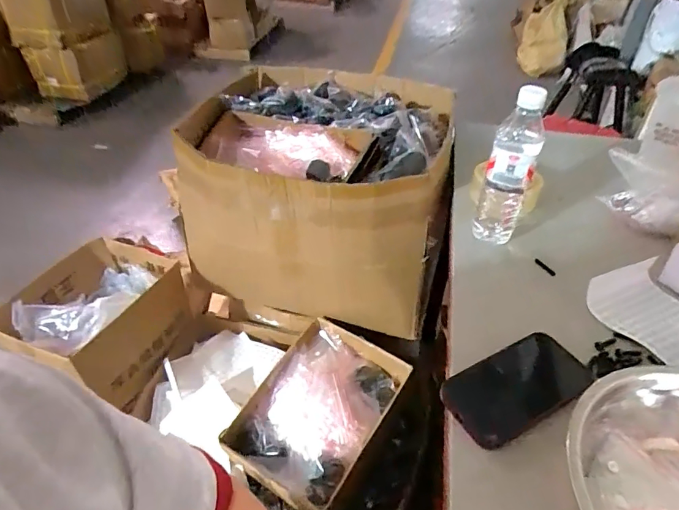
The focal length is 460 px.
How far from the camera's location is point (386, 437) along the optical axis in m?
0.906

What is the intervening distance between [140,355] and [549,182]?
0.907 metres

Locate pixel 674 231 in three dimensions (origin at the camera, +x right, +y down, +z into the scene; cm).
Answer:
(49.9, -3.5, 67.9)

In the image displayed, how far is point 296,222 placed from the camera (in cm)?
80.3

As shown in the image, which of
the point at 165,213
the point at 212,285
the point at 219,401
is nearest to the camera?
the point at 219,401

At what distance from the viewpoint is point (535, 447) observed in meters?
0.440

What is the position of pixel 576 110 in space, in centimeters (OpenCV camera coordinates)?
(119.0, -72.5, 228.9)

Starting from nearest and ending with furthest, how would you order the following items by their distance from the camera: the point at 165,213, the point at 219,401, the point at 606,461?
the point at 606,461, the point at 219,401, the point at 165,213

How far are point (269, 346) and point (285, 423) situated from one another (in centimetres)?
24.7

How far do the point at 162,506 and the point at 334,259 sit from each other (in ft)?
1.971

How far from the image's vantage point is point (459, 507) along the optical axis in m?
0.427

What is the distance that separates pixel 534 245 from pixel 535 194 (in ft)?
0.343

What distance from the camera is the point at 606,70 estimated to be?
2088mm

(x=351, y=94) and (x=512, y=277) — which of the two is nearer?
(x=512, y=277)

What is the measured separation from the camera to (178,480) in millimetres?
323

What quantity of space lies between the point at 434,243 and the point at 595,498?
1.609 ft

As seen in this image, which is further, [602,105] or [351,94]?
[602,105]

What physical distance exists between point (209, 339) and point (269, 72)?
67.4 cm

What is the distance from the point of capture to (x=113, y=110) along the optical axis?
2573 millimetres

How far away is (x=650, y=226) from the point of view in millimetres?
701

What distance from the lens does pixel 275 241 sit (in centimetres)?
87.0

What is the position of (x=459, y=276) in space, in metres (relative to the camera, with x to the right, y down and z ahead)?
(0.187, 0.033, 0.711)

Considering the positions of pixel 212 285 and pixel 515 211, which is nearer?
pixel 515 211
